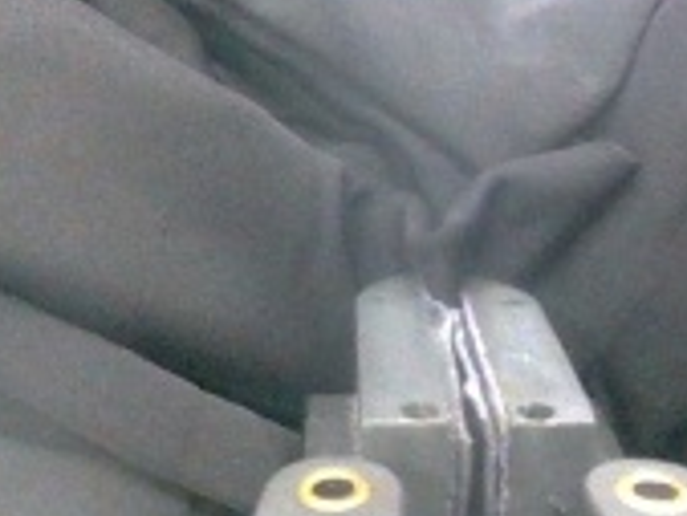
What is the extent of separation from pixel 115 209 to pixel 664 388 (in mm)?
104

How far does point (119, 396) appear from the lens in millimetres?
159

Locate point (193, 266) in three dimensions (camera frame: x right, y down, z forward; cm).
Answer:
(-2.7, 0.2, 16.1)

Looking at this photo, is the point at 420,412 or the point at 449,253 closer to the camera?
the point at 420,412

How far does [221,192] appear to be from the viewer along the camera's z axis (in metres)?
0.161

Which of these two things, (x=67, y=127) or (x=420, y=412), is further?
(x=67, y=127)

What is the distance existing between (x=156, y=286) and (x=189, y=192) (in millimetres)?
18

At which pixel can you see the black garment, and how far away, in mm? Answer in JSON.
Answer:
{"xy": [10, 156], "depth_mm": 159}

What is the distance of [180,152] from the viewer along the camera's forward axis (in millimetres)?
160

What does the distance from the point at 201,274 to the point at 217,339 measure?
1.2 cm

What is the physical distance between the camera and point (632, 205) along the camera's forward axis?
0.162 m

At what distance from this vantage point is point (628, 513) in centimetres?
7.1

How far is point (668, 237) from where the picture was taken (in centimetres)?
16.0

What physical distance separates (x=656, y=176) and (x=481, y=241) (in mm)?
34

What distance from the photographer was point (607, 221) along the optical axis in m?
0.164

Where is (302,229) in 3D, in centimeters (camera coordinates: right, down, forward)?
(-0.7, -0.5, 15.9)

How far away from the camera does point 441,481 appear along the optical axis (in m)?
0.086
